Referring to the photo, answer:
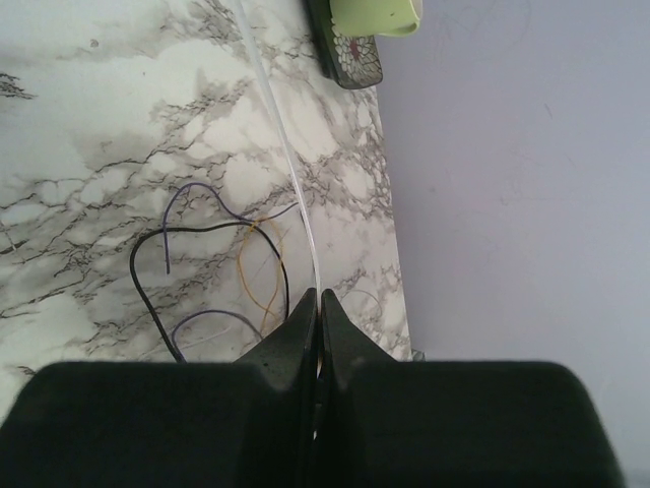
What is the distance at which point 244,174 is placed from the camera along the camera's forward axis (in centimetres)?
34.5

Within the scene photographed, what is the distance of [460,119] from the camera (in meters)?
0.704

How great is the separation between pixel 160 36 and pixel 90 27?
5.5cm

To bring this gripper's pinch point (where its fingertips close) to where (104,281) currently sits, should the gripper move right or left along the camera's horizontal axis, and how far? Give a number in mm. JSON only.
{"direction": "left", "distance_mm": 119}

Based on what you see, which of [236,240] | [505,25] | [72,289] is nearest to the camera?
[72,289]

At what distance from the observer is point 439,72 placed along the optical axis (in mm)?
708

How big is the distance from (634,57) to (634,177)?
17.5 centimetres

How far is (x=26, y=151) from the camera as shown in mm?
196

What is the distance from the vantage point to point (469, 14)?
26.51 inches

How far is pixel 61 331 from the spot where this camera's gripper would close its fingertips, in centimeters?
14.2

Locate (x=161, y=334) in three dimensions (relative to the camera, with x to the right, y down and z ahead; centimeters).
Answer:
(-10.5, 5.8, 25.6)

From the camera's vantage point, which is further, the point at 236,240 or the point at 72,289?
the point at 236,240

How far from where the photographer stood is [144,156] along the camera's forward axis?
256 mm

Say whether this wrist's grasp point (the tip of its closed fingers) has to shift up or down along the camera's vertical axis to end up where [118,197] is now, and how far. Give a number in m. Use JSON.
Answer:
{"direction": "up", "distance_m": 0.046}

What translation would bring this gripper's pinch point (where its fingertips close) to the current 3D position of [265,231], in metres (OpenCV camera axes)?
(-0.048, -0.031, 0.215)

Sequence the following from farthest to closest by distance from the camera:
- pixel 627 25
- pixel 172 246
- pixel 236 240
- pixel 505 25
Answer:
pixel 505 25, pixel 627 25, pixel 236 240, pixel 172 246

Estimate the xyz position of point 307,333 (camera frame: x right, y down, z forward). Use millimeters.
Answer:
(-4, 22, 99)

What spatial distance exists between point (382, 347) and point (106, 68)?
494mm

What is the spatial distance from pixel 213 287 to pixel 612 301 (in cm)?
65.1

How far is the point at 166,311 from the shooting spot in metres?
0.261

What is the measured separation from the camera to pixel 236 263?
1.068 feet

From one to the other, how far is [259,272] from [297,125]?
17.7 centimetres

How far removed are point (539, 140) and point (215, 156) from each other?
22.29 inches

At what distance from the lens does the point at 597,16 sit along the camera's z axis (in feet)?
1.952

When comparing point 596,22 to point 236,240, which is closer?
point 236,240

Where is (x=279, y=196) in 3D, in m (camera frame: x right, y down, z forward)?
(-0.044, -0.048, 0.390)

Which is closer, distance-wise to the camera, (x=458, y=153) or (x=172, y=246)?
(x=172, y=246)
